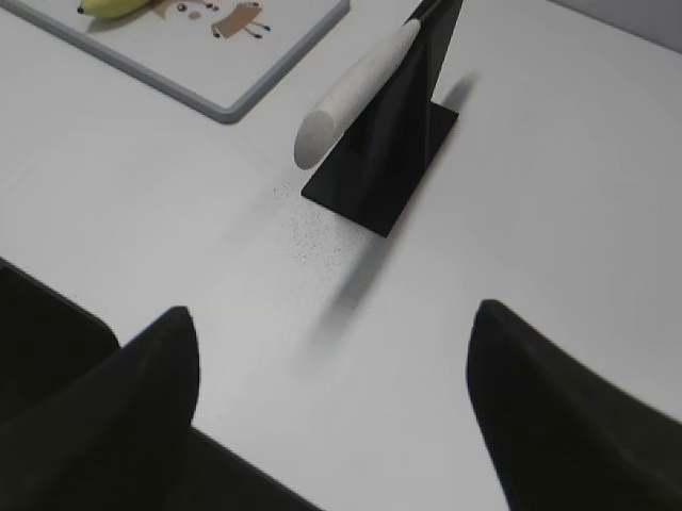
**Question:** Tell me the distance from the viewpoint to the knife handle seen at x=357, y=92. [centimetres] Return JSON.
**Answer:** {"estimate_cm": 27.8}

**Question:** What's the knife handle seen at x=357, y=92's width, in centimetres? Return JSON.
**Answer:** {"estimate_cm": 2.1}

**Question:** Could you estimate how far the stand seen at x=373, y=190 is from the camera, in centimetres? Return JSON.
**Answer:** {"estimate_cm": 42.1}

